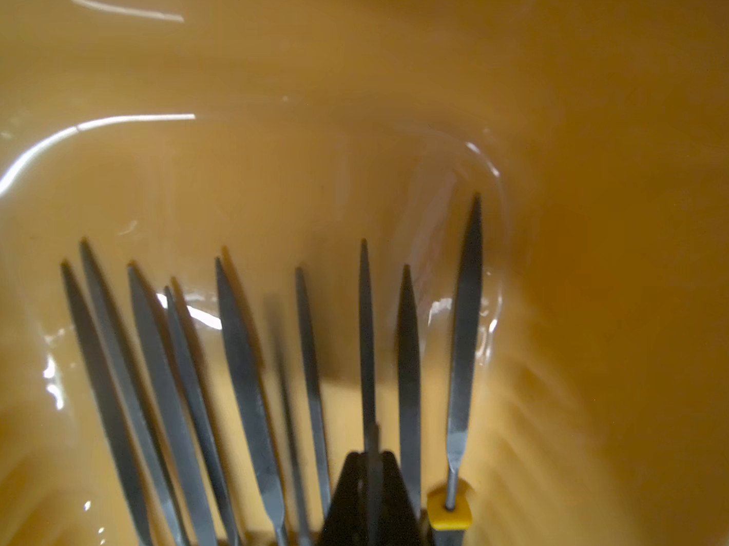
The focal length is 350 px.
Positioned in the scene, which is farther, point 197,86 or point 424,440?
point 424,440

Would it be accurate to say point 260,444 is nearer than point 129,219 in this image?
No

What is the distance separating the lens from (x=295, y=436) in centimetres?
11.4

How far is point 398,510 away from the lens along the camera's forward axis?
0.219 feet

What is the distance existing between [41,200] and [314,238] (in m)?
0.06

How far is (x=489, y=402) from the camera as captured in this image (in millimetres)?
118

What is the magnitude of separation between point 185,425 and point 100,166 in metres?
0.07

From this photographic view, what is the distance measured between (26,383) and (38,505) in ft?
0.12

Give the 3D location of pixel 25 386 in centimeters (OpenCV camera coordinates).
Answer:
(-8.8, 2.8, 8.8)

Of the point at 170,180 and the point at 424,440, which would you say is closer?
the point at 170,180

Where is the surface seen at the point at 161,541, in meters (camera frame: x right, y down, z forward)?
(-0.072, 0.089, 0.120)

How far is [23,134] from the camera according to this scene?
7.0 centimetres

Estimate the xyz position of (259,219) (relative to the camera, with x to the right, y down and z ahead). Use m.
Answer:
(-0.026, -0.013, 0.086)

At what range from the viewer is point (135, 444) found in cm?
10.4

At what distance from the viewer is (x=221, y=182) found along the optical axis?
0.08 m

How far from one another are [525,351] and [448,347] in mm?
23

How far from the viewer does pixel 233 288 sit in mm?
92

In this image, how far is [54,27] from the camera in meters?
0.07

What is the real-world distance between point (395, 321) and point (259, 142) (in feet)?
0.20

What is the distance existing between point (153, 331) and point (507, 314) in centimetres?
10.2

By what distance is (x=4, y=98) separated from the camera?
6.7 cm
